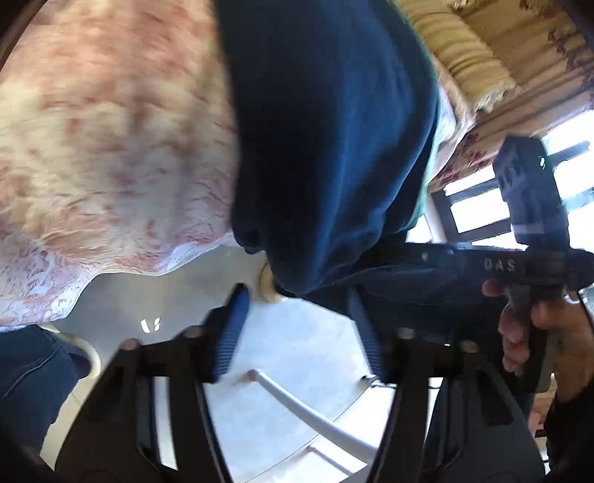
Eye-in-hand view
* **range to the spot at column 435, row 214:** 136.1 centimeters
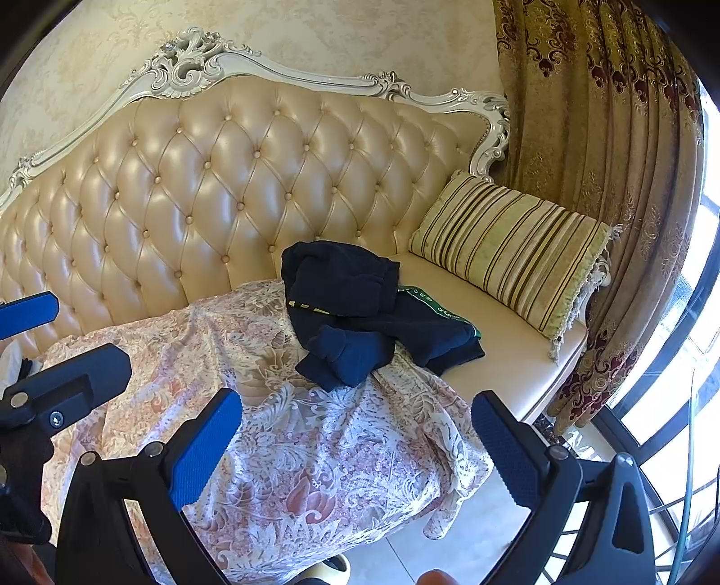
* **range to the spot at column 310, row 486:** 28.7 centimeters
